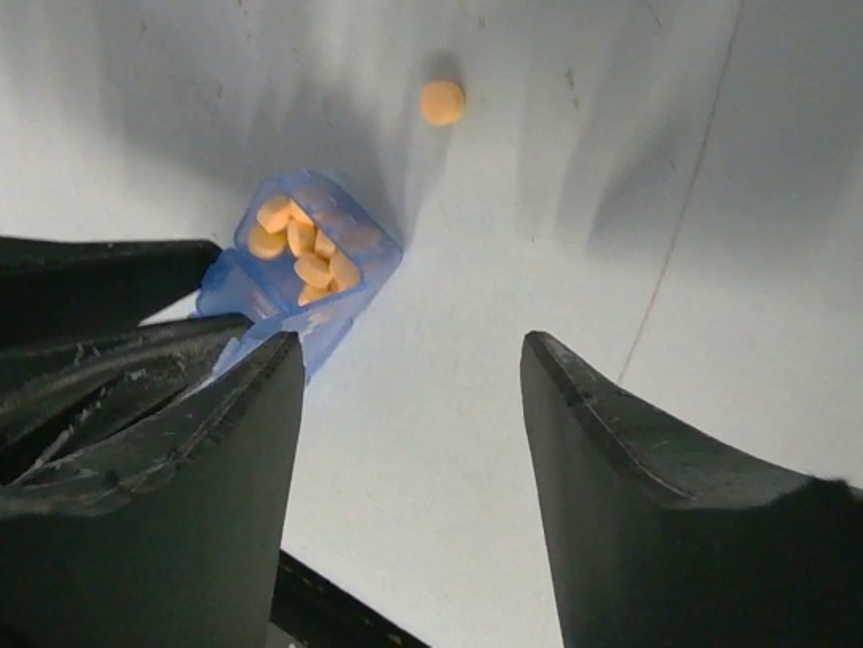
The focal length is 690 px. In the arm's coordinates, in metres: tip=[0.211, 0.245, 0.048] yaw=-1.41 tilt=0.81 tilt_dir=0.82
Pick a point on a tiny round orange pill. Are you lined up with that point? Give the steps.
Tiny round orange pill: pixel (444, 101)
Going straight down, the gripper lands at: (482, 304)
Error right in the picture: about -0.008 m
Error up in the picture: about 0.051 m
Picture right, in the arm's axes = (cos(yaw), sin(yaw)) = (cos(-1.41), sin(-1.41)) = (0.160, -0.987)
Picture up, in the arm's axes = (-sin(yaw), cos(yaw)) = (0.987, 0.160)
Move = error right * picture right + error up * picture up = -0.008 * (0.160, -0.987) + 0.051 * (0.987, 0.160) = (0.049, 0.016) m
New position = tip + move = (0.211, 0.245) + (0.049, 0.016) = (0.260, 0.261) m
Length of the move = sqrt(0.049^2 + 0.016^2) = 0.052 m
Lined up (within 0.02 m)? 0.052 >= 0.02, so no
